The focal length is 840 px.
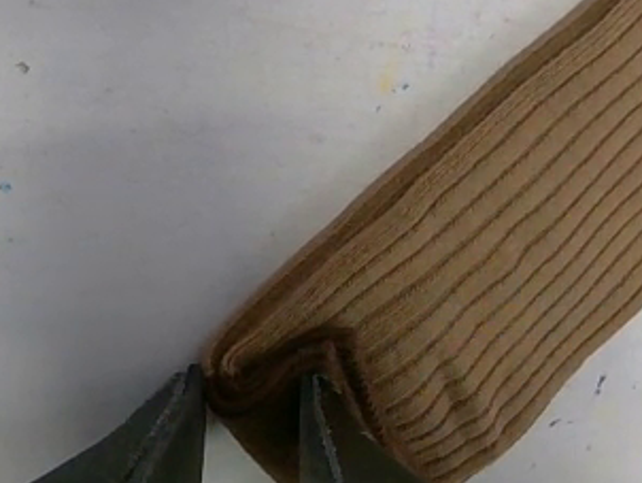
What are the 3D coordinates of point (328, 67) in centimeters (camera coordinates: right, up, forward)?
(0.1, 2.8, 13.6)

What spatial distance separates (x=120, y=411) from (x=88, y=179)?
0.146 ft

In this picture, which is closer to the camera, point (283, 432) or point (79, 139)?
point (79, 139)

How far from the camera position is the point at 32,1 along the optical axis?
0.109 meters

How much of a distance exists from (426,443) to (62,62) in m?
0.111

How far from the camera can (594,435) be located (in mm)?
227

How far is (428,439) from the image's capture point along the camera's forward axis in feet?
0.588

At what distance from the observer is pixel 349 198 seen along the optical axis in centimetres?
15.0

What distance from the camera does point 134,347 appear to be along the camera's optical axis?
0.140 m

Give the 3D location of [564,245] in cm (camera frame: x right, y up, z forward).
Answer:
(5.1, -0.1, 17.6)

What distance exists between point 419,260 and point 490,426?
51mm

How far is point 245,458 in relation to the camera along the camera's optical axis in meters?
0.165

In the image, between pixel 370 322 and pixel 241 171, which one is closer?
pixel 241 171

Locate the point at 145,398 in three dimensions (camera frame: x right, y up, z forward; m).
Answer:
(-0.031, -0.028, 0.146)

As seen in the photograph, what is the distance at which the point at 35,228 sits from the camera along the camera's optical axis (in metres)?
0.122

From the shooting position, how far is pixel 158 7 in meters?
0.118

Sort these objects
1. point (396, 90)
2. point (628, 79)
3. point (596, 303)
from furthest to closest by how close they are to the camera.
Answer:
point (596, 303)
point (628, 79)
point (396, 90)

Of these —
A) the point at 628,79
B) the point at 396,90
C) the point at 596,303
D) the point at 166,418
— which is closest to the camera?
the point at 166,418

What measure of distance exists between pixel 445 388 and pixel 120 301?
74 mm

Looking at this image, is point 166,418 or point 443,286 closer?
point 166,418

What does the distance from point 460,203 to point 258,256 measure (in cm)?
4.0

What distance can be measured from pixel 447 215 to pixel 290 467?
5.9 cm

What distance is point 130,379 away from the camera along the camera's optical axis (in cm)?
14.2
